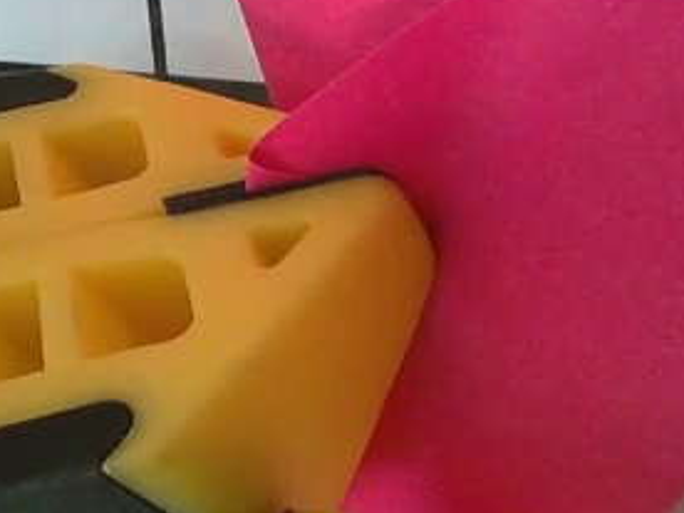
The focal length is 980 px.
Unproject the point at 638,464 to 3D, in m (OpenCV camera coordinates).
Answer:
(0.025, 0.018, 0.086)

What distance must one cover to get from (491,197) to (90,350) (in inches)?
1.49

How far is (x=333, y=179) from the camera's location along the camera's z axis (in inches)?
3.66

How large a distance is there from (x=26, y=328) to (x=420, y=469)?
0.044 m

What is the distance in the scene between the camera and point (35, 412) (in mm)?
76

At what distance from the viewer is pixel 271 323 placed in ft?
0.270

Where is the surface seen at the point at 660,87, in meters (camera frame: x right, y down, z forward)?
(0.024, -0.013, 0.075)

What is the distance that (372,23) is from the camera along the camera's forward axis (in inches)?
3.97

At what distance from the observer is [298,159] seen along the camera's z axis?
93 millimetres

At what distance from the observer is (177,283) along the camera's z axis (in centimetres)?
8.9

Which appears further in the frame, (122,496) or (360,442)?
(360,442)

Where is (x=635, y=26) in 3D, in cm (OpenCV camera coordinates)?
(2.2, -1.7, 7.4)

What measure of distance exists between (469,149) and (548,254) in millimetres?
11

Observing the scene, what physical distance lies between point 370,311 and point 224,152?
2.3 centimetres

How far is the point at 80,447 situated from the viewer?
7.4cm

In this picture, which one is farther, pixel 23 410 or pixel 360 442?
pixel 360 442

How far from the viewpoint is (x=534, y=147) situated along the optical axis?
3.31 inches

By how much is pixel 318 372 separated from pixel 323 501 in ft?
0.047

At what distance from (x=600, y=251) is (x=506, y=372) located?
0.66 inches

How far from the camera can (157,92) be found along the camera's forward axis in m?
0.103
